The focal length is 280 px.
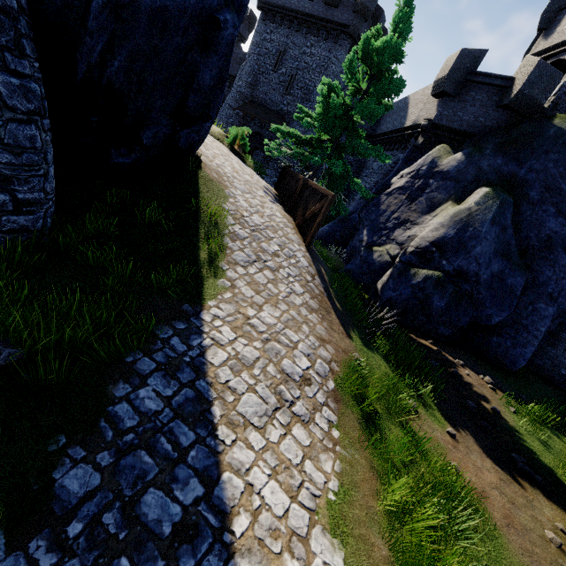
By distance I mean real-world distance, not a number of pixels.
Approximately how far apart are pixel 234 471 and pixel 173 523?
82 centimetres

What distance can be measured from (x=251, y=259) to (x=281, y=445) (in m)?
4.57

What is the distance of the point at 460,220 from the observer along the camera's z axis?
1123 cm

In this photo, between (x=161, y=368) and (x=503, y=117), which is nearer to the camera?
(x=161, y=368)

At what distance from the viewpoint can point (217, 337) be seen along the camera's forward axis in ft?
16.7

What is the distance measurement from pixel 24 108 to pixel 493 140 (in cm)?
1655

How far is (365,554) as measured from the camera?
10.6 ft

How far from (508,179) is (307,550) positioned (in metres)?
15.0

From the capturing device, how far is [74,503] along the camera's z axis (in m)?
2.53

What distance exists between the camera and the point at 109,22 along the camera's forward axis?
14.5 ft

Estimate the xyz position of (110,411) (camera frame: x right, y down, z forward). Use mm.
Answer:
(-2039, 1526, 3355)

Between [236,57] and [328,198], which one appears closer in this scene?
[328,198]

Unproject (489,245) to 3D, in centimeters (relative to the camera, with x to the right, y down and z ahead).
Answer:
(782, -142, 1072)

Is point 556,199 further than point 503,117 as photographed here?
No

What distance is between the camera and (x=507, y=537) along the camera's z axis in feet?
14.1

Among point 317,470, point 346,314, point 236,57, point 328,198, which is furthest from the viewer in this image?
point 236,57

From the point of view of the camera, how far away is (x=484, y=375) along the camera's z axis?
9414mm

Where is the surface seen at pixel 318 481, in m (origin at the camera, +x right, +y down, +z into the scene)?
(0.47, 2.63, 3.74)

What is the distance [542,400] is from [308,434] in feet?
34.1

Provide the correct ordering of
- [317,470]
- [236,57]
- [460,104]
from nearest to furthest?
[317,470] < [460,104] < [236,57]

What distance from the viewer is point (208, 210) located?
7.91 metres

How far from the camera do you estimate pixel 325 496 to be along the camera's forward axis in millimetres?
3611

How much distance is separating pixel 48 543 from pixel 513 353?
14.1 meters
